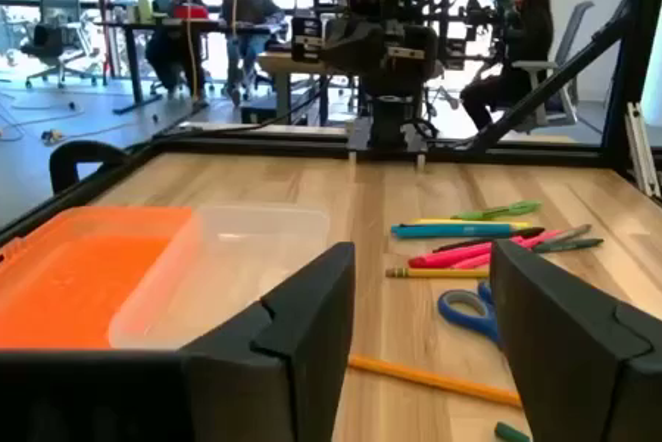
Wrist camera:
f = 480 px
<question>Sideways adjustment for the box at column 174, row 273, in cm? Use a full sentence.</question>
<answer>In the left-right direction, the box at column 174, row 273 is displaced from the claw by 18.9 centimeters to the left.</answer>
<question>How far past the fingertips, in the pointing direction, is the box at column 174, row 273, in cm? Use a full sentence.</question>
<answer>Along where the gripper points, the separation between its tips and the box at column 174, row 273 is 25.7 centimeters.</answer>
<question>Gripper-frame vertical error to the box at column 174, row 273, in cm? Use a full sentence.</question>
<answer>The TCP, moving up or down in the end effector's frame to center on the box at column 174, row 273, needs to go 15.6 centimeters down.</answer>
